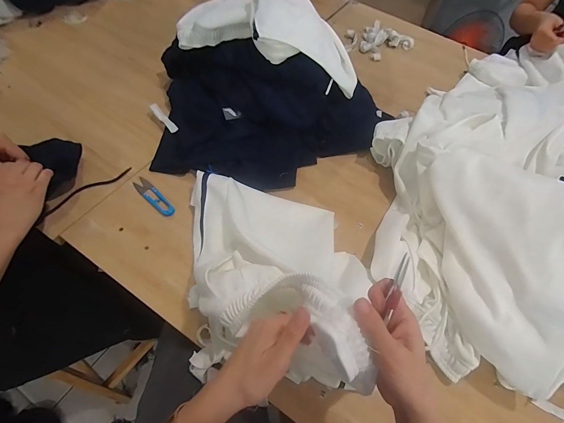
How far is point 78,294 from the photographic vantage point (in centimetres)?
56.8

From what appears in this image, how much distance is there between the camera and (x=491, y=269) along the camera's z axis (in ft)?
1.39

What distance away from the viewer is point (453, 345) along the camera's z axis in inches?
17.68

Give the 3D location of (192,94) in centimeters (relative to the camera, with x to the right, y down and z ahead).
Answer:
(-19.3, -25.5, 64.4)

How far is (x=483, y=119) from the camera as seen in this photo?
54.3 centimetres

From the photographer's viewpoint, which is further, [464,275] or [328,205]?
[328,205]

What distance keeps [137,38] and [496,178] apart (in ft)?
3.20

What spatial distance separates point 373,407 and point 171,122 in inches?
26.91

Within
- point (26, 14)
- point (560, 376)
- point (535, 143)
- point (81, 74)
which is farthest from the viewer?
point (26, 14)

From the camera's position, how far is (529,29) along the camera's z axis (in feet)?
2.51

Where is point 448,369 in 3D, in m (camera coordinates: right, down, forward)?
(0.261, 0.246, 0.442)

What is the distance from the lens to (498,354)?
406 millimetres

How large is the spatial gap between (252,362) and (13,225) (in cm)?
41.6

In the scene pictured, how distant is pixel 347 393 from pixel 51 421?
1.12 metres

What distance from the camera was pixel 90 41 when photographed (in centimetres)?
82.4

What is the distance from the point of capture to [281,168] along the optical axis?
24.66 inches

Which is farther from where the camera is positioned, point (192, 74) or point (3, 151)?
point (192, 74)

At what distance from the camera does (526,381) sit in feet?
1.28

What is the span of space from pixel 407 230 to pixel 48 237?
2.194 feet

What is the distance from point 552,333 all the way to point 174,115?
2.618 ft

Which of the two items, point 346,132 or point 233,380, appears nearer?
point 233,380

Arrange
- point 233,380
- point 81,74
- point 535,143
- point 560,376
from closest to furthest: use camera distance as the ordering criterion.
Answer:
1. point 233,380
2. point 560,376
3. point 535,143
4. point 81,74

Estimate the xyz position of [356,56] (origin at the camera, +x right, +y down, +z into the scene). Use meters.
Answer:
(0.231, -0.475, 0.873)
